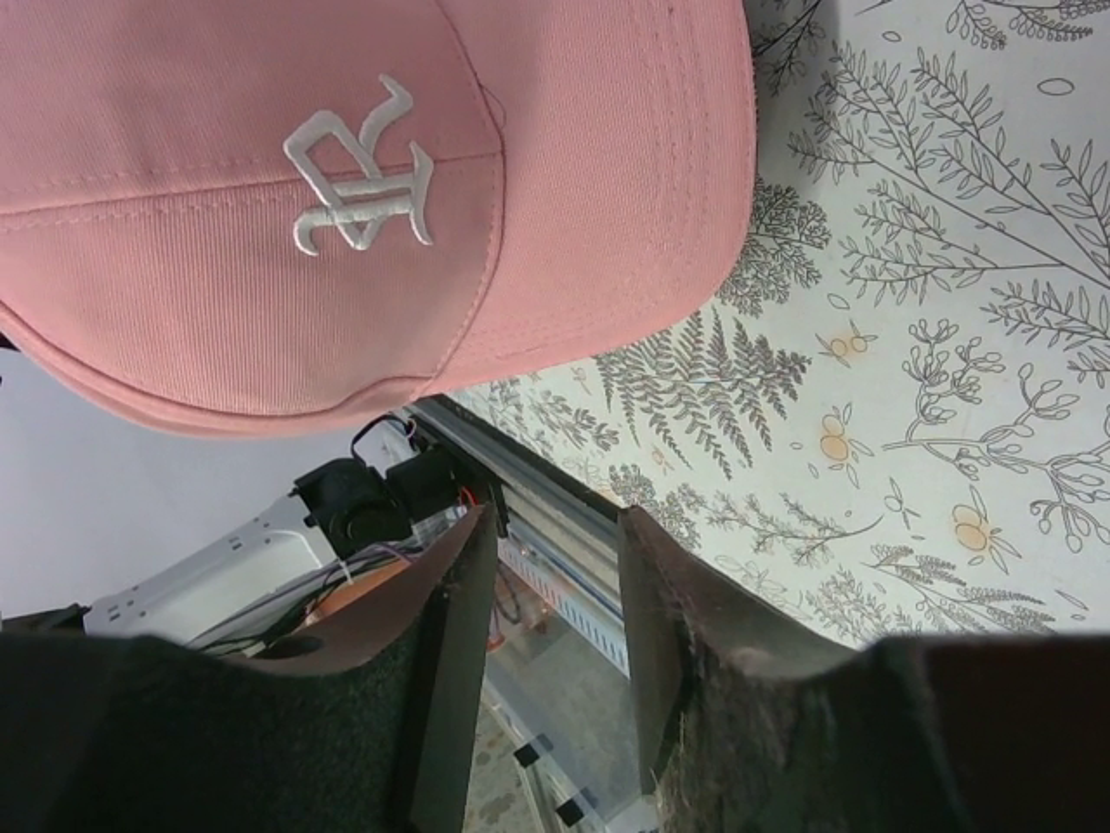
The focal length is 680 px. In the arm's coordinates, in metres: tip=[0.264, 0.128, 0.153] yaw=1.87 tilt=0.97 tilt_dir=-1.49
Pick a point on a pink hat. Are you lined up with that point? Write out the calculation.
Pink hat: pixel (290, 217)
Where the gripper would land if lowered straight down: (942, 312)
Gap right in the image ≈ -0.090 m
Gap up in the image ≈ 0.041 m
Image right, in the arm's axes = (cos(yaw), sin(yaw)) = (cos(1.87), sin(1.87)) = (-0.295, 0.956)
Image up, in the arm's axes = (-sin(yaw), cos(yaw)) = (-0.956, -0.295)
Move = gap right × image right + gap up × image up = -0.090 × (-0.295, 0.956) + 0.041 × (-0.956, -0.295) = (-0.013, -0.098) m
Goal = tip + move = (0.264, 0.128) + (-0.013, -0.098) = (0.251, 0.030) m
Length of the move = √((-0.013)² + (-0.098)²) = 0.099 m
Lined up (within 0.02 m)? 0.099 ≥ 0.02, so no
